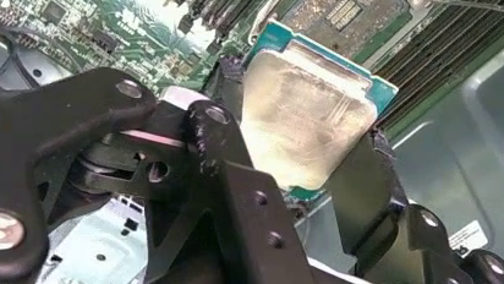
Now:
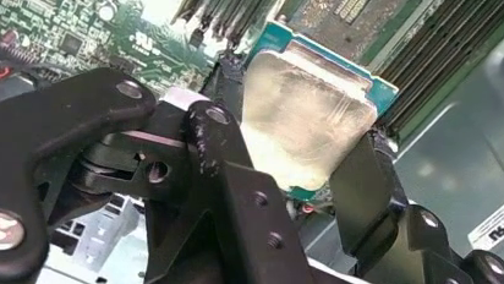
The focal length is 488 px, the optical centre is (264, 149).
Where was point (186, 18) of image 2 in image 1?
[178, 3]
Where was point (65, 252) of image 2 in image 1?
hidden
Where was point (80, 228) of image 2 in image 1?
hidden
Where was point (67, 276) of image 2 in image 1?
hidden
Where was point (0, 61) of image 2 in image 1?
out of view
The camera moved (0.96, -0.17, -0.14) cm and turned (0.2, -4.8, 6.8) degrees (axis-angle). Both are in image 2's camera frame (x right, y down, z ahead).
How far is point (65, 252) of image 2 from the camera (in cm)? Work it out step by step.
Match in image 1: hidden, so can't triangulate
Depth by eye ≈ 30.3 cm
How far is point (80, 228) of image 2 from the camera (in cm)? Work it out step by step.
Match in image 1: hidden, so can't triangulate
Depth by eye ≈ 32.2 cm
